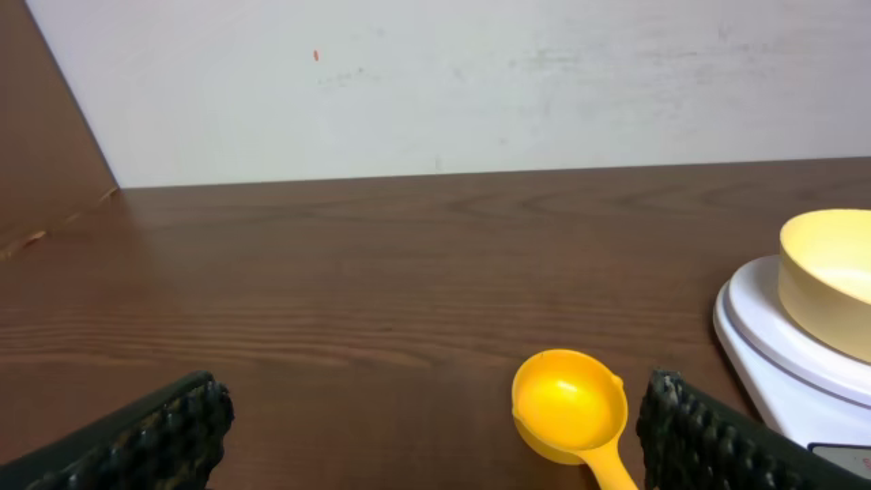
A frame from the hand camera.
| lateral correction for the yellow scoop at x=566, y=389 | Right |
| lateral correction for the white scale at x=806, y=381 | Right |
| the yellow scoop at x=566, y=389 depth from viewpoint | 28.8 cm |
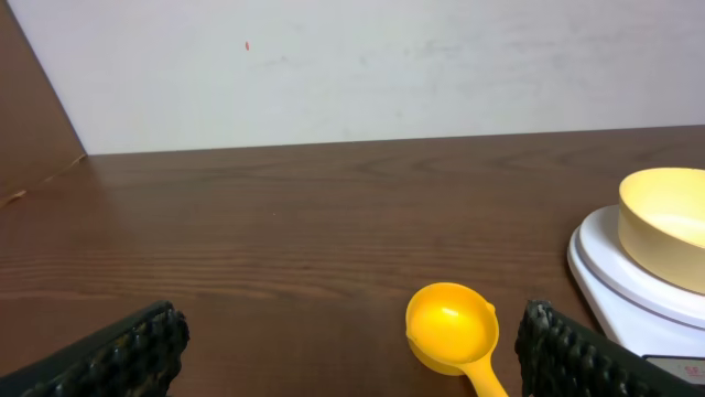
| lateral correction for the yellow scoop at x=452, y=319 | Right |
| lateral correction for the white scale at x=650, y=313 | Right |
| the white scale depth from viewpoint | 24.9 cm |
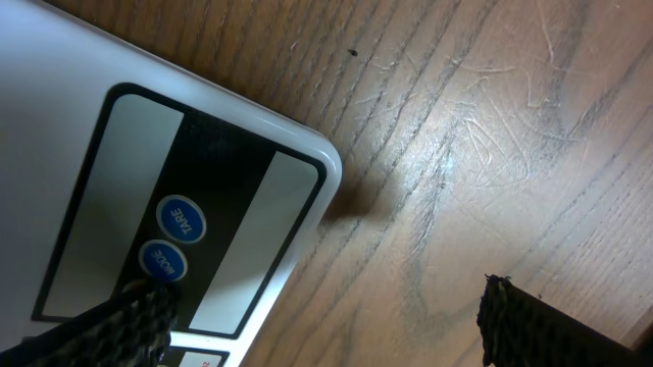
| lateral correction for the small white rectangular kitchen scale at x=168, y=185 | Left |
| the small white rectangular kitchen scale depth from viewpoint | 8.0 cm |
